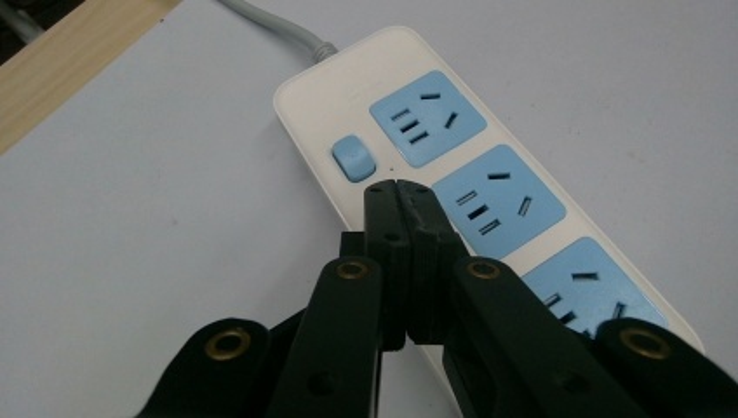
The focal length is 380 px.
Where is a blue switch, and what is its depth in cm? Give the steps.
Pixel: (352, 155)
Endpoints: (341, 166), (366, 150)
Apparent size = √((366 − 341)² + (166 − 150)²) = 30 px
True size ≈ 1.1 cm
Depth = focal length × true size ÷ apparent size = 380 × 1.1 ÷ 30 = 13.9 cm
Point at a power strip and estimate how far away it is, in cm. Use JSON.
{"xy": [385, 117], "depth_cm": 14.9}
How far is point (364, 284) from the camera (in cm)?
6.8
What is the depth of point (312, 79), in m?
0.161
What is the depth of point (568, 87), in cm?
18.5
